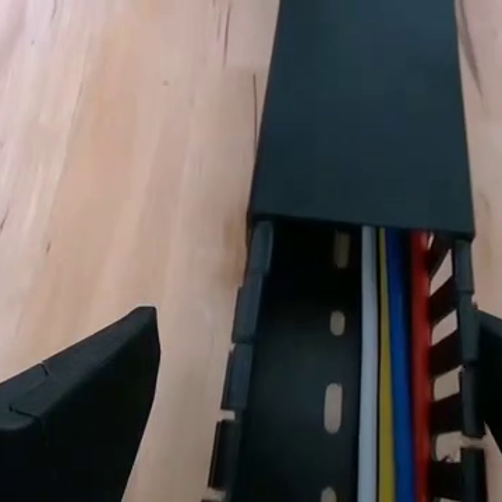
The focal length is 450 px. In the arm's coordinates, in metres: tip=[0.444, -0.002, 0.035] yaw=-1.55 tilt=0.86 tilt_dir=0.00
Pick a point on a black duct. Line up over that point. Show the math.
Black duct: pixel (363, 112)
Spot straight below the gripper: (317, 335)
Offset right in the picture: about 0.012 m
Offset up in the picture: about 0.050 m
Picture right, in the arm's axes = (cos(yaw), sin(yaw)) = (cos(-1.55), sin(-1.55)) = (0.021, -1.000)
Picture up, in the arm's axes = (-sin(yaw), cos(yaw)) = (1.000, 0.021)
Move = offset right * picture right + offset up * picture up = 0.012 * (0.021, -1.000) + 0.050 * (1.000, 0.021) = (0.050, -0.011) m
New position = tip + move = (0.444, -0.002) + (0.050, -0.011) = (0.494, -0.013) m
Distance to move = sqrt(0.050^2 + (-0.011)^2) = 0.051 m
Lined up before moving (within 0.02 m)? 0.051 >= 0.02, so no
